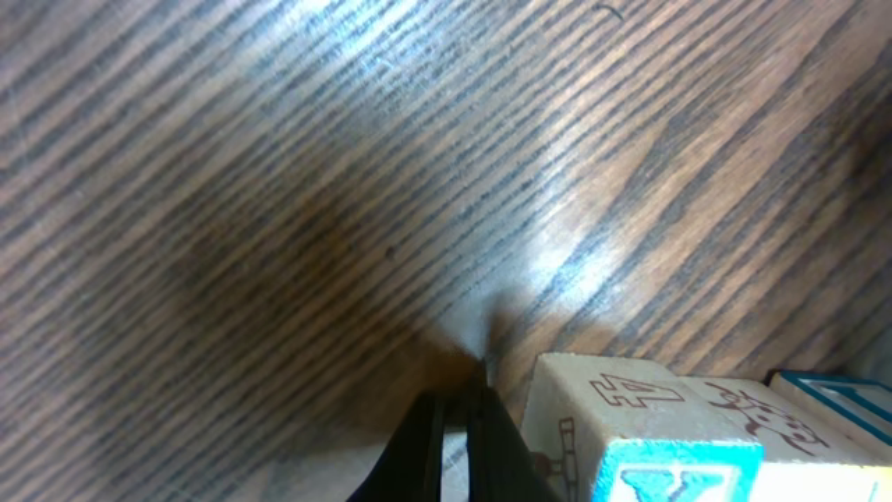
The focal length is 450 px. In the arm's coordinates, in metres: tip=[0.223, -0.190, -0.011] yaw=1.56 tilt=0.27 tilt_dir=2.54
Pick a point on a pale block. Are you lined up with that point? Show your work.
Pale block: at (613, 412)
Where the gripper would land: (442, 407)
Offset right in the picture ≈ 0.027 m
Offset up in the picture ≈ 0.010 m
Picture right, in the arm's axes = (cos(yaw), sin(yaw)) = (cos(1.56), sin(1.56)) = (0.011, 1.000)
Picture up, in the arm's axes = (-sin(yaw), cos(yaw)) = (-1.000, 0.011)
Move = offset right × picture right + offset up × picture up = 0.027 × (0.011, 1.000) + 0.010 × (-1.000, 0.011) = (-0.010, 0.027) m
Goal = tip + move = (0.223, -0.190) + (-0.010, 0.027) = (0.213, -0.163) m
Length of the move = √((-0.010)² + 0.027²) = 0.029 m
Lined up (within 0.02 m)? 0.029 ≥ 0.02, so no
